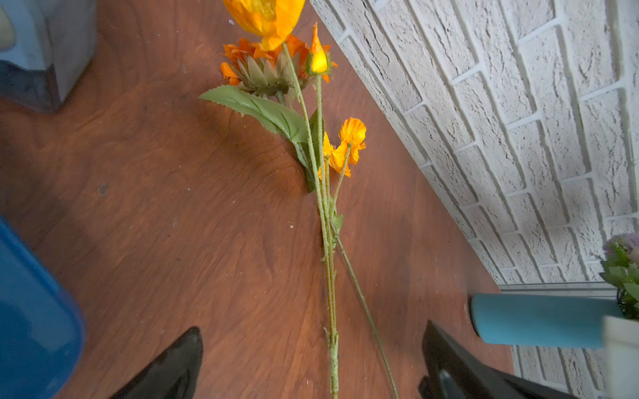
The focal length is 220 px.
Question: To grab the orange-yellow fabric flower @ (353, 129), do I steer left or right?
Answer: right

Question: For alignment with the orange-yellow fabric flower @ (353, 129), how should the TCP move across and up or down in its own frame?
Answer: right 5.5 cm, up 4.3 cm

